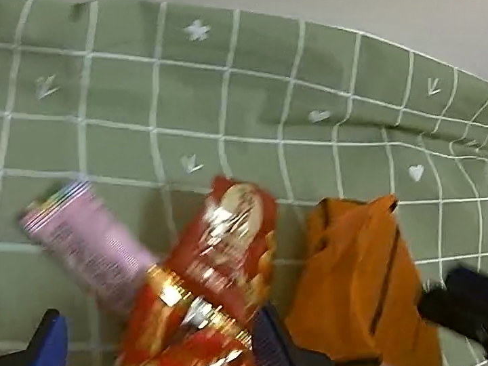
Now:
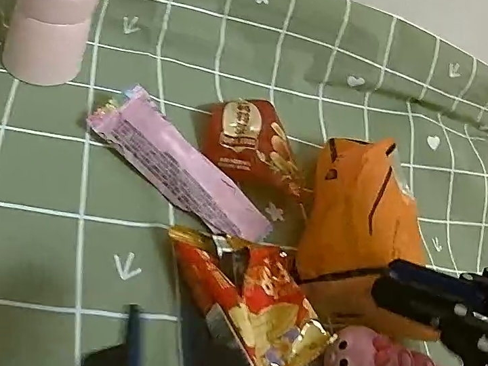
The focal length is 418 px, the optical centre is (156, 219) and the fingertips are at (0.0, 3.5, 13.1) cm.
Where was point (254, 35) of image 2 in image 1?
[193, 78]
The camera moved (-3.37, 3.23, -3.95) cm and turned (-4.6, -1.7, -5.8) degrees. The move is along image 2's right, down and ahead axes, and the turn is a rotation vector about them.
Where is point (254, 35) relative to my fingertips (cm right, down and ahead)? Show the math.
Same point in image 1: (193, 78)
Lens distortion: too large to triangulate
Depth by eye: about 30.1 cm
Right of the camera: about 7.7 cm
Down from the camera: about -14.5 cm
From the fingertips = (right, down, depth) - fingertips = (7.7, -14.5, 30.1) - (0.0, 3.5, 13.1) = (7.7, -18.0, 17.0) cm
If I closed now, would that point be between the fingertips? no
